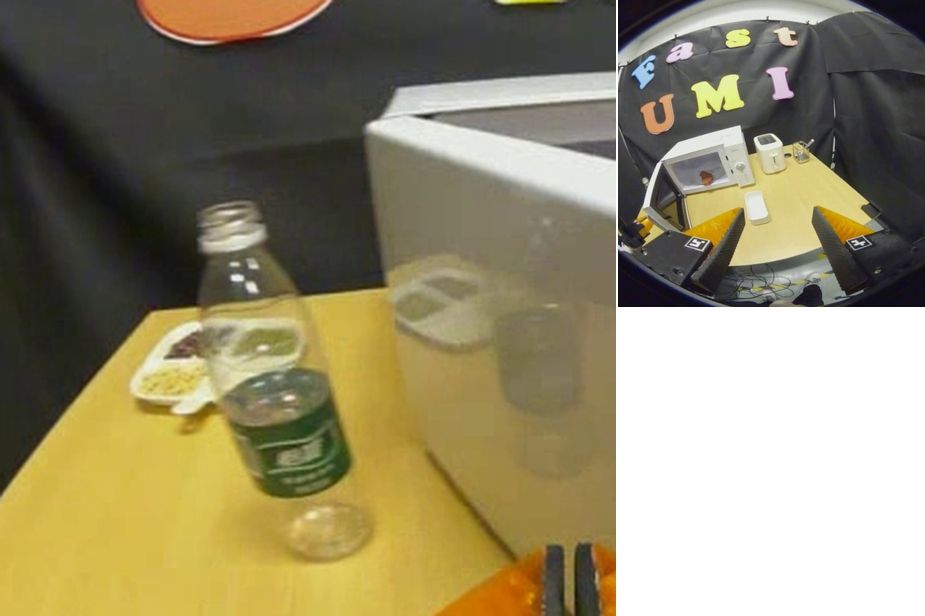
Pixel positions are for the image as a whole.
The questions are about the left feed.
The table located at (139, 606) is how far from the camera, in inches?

The table located at (139, 606) lies at roughly 13.1 in from the camera.

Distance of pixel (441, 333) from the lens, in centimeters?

Measured from the camera, pixel (441, 333) is 30.2 cm away.

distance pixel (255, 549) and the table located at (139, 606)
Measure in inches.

Measured in 3D, the distance from pixel (255, 549) to the table located at (139, 606) is 3.3 in.

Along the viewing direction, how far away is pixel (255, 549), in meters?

Pixel (255, 549) is at a depth of 0.364 m.

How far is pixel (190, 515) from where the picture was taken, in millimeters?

The distance between the lens and pixel (190, 515) is 403 mm.

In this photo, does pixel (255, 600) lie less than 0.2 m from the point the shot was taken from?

nope

